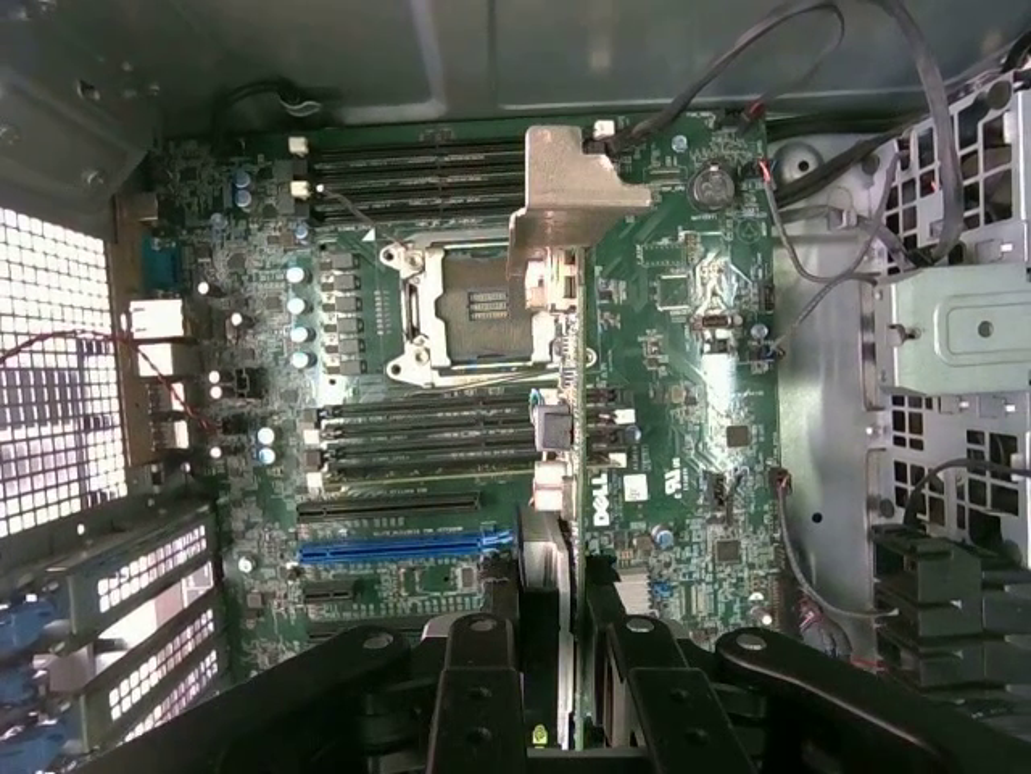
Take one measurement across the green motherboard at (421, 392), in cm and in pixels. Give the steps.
Real size ≈ 28.4 cm
Opposite edges: (203, 410), (773, 365)
Size in the image = √((773 − 203)² + (410 − 365)²) = 572 px
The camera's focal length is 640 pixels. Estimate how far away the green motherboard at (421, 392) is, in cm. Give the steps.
Distance = focal length × real size ÷ size in the image = 640 × 28.4 ÷ 572 = 31.8 cm
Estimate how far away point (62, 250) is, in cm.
24.6
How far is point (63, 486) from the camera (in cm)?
23.8
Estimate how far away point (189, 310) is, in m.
0.292
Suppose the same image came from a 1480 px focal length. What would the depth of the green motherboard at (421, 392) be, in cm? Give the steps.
Distance = focal length × real size ÷ size in the image = 1480 × 28.4 ÷ 572 = 73.5 cm
